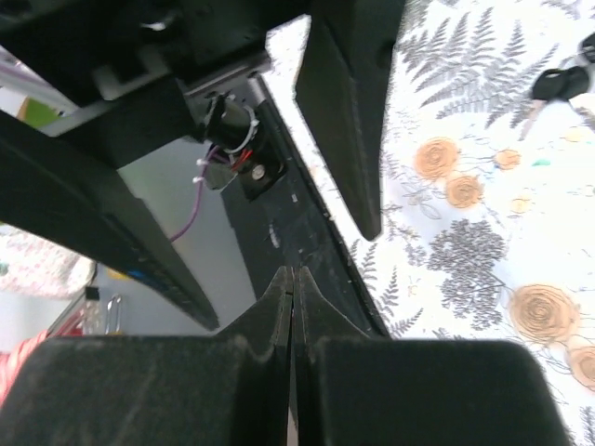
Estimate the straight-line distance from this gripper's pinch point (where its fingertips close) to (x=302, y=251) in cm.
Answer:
24.7

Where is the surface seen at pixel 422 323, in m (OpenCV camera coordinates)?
(0.101, 0.079, 0.296)

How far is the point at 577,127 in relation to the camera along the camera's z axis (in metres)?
0.256

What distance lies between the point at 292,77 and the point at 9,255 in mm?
616

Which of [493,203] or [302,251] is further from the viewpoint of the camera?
[302,251]

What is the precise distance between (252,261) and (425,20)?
0.317 metres

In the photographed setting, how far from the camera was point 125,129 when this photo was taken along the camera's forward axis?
12.6cm

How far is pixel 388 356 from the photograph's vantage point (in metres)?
0.033

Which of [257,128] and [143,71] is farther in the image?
[257,128]

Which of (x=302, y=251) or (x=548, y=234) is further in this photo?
(x=302, y=251)

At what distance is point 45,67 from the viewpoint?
0.318 feet

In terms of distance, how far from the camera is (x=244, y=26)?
0.109 meters

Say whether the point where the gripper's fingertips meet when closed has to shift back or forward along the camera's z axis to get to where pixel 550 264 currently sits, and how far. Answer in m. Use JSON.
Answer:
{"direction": "forward", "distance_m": 0.099}

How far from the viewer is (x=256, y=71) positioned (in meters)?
0.152

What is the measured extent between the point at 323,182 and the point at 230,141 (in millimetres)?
150

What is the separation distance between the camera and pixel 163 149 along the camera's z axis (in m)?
0.660

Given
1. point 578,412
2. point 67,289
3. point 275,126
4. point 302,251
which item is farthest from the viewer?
point 67,289

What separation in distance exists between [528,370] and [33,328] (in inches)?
94.60

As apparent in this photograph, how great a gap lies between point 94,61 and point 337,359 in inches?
4.38

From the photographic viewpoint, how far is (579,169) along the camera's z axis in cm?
25.0

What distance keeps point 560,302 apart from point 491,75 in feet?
0.619

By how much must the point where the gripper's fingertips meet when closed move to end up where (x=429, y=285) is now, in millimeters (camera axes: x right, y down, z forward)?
(110, 29, 149)

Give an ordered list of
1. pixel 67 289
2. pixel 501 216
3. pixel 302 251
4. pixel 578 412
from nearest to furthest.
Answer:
1. pixel 578 412
2. pixel 501 216
3. pixel 302 251
4. pixel 67 289

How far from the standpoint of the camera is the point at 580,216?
0.243m

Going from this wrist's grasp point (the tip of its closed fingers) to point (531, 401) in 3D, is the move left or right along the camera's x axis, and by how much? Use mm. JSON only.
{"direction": "right", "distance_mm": 21}

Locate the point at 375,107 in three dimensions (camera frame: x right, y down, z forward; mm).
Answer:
(26, -40, 121)

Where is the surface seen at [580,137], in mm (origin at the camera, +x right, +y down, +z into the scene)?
(198, -63, 253)
